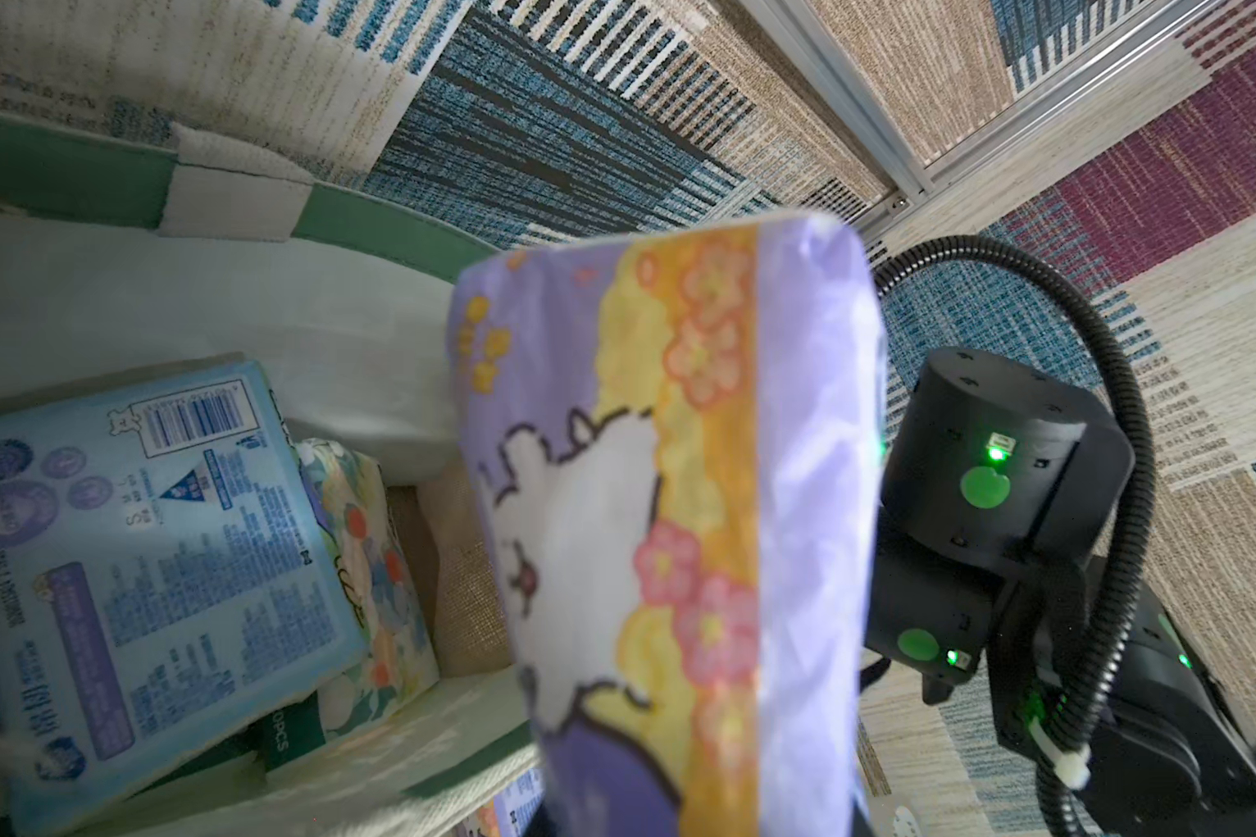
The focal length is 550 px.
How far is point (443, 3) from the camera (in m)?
0.326
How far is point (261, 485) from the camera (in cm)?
22.6
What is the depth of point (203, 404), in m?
0.225
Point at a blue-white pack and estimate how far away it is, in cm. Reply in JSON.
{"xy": [136, 540], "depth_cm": 19.8}
